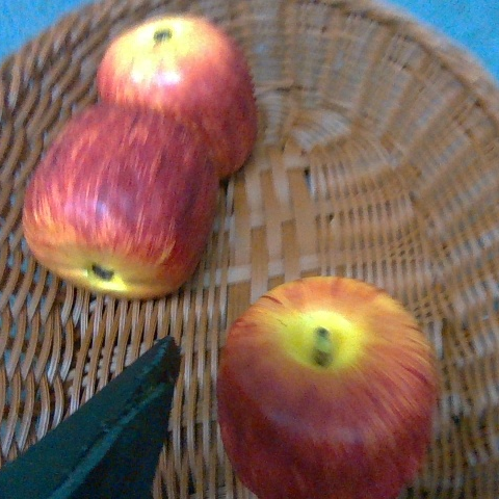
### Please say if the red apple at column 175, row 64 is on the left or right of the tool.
The side of the gripper that the red apple at column 175, row 64 is on is the left.

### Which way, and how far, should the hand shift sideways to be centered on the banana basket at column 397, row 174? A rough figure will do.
The left/right displacement of the banana basket relative to the tool tip is 46 mm to the right.

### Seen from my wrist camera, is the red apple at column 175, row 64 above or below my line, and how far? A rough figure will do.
In end-effector coordinates, the vertical delta from the gripper's pointing axis to the red apple at column 175, row 64 is 53 mm up.

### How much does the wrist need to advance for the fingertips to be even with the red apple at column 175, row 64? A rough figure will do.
Projected onto the approach axis, the distance from the fingertips to the red apple at column 175, row 64 comes to 105 mm.

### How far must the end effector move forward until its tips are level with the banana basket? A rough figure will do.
The fingertips would draw even with the banana basket after a forward move of 150 mm.

